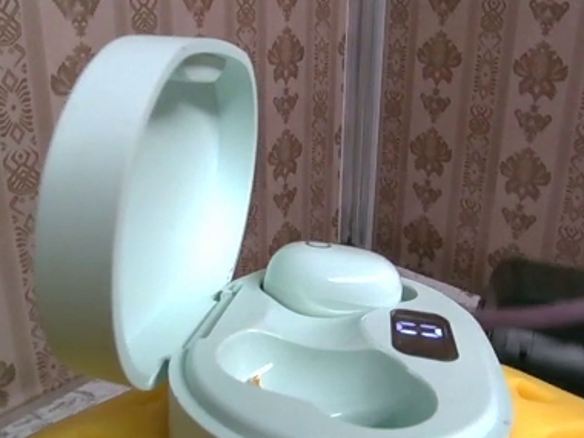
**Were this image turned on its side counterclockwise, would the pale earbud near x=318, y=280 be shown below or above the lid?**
Above

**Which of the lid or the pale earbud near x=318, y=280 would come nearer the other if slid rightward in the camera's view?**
The lid

